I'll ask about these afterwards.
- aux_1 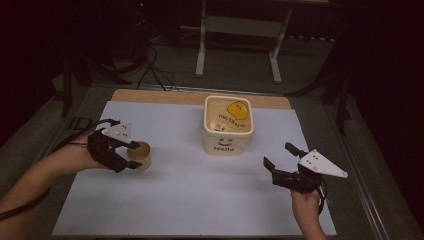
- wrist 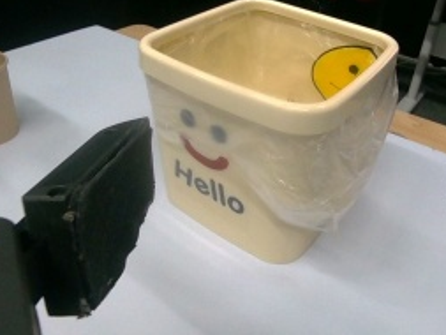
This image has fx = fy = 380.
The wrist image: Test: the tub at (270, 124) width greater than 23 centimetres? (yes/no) No
